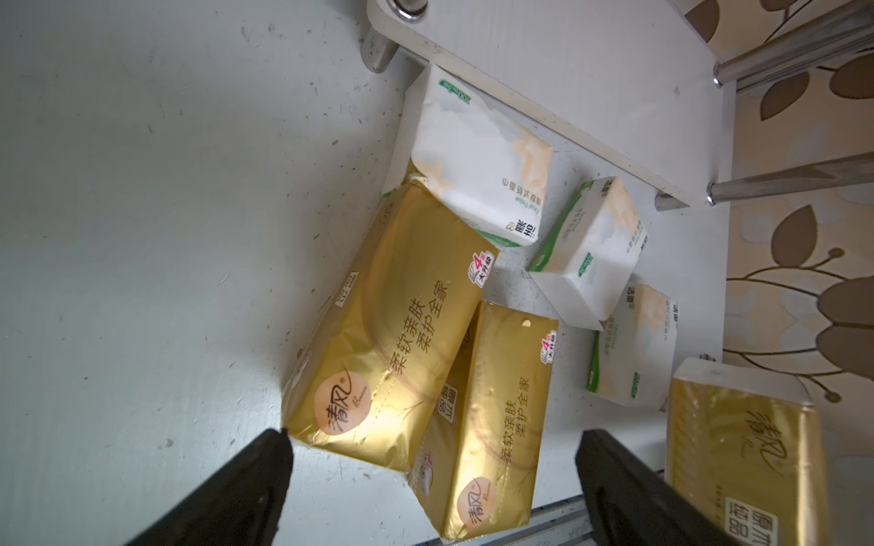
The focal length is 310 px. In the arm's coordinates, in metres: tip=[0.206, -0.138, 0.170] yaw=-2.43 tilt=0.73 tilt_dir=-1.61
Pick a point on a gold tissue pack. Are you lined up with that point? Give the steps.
Gold tissue pack: at (362, 389)
Where the gripper would land if lowered straight down: (355, 376)
Gap right in the picture ≈ 0.004 m
Gap up in the picture ≈ -0.007 m
Picture right, in the arm's axes = (cos(yaw), sin(yaw)) = (cos(-2.43), sin(-2.43)) = (-0.757, -0.653)
Picture up, in the arm's axes = (-sin(yaw), cos(yaw)) = (0.653, -0.757)
Move = gap right × picture right + gap up × picture up = 0.004 × (-0.757, -0.653) + (-0.007) × (0.653, -0.757) = (-0.008, 0.003) m
Target = tip + move = (0.206, -0.138) + (-0.008, 0.003) = (0.198, -0.135) m
Distance to move = √((-0.008)² + 0.003²) = 0.009 m
Lined up (within 0.02 m)? 0.009 < 0.02, so yes
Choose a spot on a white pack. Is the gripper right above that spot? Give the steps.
White pack: at (480, 162)
Where the gripper would land if lowered straight down: (355, 376)
Gap right in the picture ≈ 0.099 m
Gap up in the picture ≈ 0.135 m
Picture right, in the arm's axes = (cos(yaw), sin(yaw)) = (cos(-2.43), sin(-2.43)) = (-0.757, -0.653)
Picture up, in the arm's axes = (-sin(yaw), cos(yaw)) = (0.653, -0.757)
Move = gap right × picture right + gap up × picture up = 0.099 × (-0.757, -0.653) + 0.135 × (0.653, -0.757) = (0.013, -0.167) m
Target = tip + move = (0.206, -0.138) + (0.013, -0.167) = (0.219, -0.305) m
Distance to move = √(0.013² + (-0.167)²) = 0.168 m
Lined up (within 0.02 m)? 0.168 ≥ 0.02, so no
